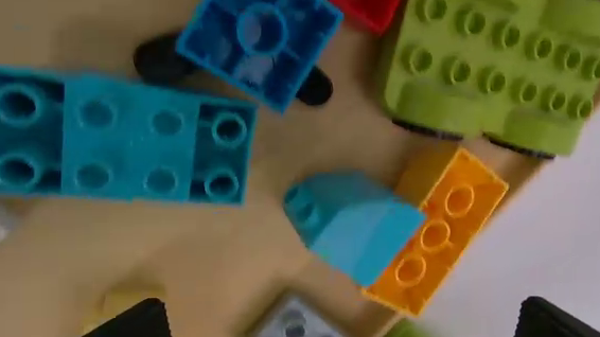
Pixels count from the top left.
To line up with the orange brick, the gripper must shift right.
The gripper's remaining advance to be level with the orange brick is 6.9 centimeters.
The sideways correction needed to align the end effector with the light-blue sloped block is 0.4 centimeters to the right.
